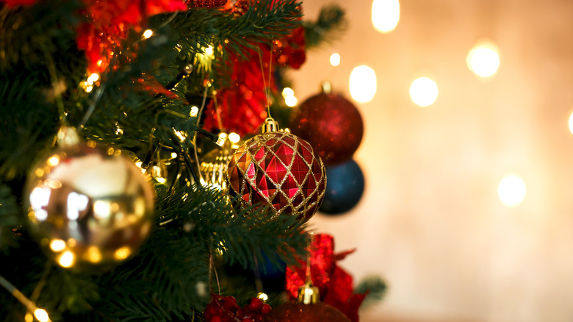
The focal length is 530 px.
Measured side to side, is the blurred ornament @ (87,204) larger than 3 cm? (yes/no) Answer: Yes.
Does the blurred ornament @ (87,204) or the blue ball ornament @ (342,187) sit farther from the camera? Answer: The blue ball ornament.
